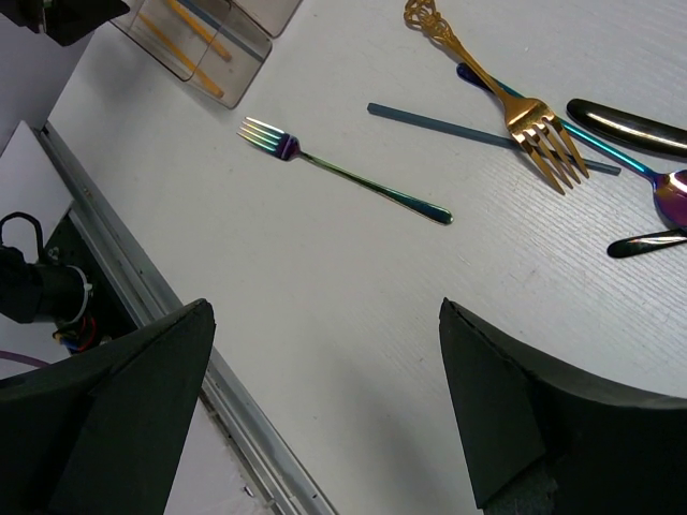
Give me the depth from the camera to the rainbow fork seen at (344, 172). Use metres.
0.350 m
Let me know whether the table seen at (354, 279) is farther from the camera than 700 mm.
No
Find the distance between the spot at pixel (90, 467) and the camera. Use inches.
3.0 in
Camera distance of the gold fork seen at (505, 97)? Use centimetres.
28.4 cm
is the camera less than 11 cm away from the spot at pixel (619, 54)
No
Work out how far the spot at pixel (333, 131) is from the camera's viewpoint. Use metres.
0.361 m
